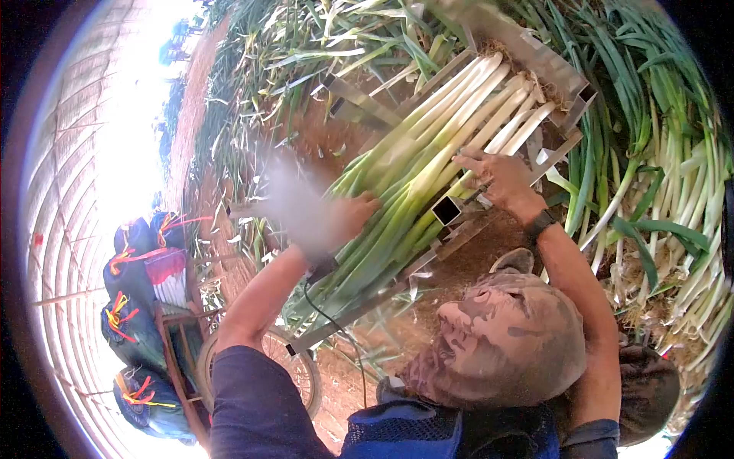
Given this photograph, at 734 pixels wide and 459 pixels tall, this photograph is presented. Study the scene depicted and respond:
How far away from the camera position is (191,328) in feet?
3.03

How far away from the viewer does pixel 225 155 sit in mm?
1457

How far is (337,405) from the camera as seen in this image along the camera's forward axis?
1.11 m

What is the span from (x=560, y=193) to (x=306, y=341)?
72.2cm

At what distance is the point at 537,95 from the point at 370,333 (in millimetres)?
938

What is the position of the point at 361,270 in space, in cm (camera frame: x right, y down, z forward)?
(-4.7, 7.9, 50.0)

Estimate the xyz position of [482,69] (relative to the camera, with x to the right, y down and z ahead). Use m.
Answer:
(0.213, -0.352, 0.382)

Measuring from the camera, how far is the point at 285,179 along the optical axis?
1.07 metres

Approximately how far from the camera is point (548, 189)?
52.3 cm

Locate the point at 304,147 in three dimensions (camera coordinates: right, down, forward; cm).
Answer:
(-36.0, -39.5, 98.4)

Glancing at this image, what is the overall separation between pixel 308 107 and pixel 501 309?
3.677 ft

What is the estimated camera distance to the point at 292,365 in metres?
1.29

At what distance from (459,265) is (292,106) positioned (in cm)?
104.4

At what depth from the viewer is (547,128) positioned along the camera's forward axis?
1.670ft

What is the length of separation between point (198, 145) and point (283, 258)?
2640 millimetres

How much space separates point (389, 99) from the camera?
80.5cm

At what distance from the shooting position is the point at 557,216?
51.9cm

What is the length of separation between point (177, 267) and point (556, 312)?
1359 millimetres
